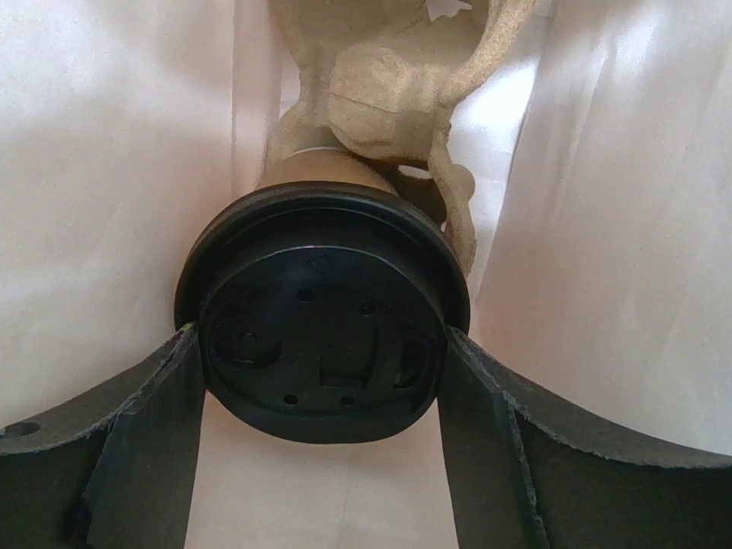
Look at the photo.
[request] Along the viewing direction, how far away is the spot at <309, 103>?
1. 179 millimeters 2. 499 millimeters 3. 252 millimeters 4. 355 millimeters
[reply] 1
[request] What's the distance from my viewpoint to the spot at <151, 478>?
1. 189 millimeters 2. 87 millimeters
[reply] 2
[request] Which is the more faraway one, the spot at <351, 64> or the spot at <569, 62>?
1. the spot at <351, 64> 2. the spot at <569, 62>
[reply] 2
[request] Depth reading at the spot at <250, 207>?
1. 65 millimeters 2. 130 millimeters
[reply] 2
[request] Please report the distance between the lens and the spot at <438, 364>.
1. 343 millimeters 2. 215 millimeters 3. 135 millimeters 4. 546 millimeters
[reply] 3
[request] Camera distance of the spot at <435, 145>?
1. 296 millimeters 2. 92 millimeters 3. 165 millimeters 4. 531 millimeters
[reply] 3
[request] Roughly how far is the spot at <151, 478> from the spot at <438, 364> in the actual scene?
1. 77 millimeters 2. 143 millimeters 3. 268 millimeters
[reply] 1
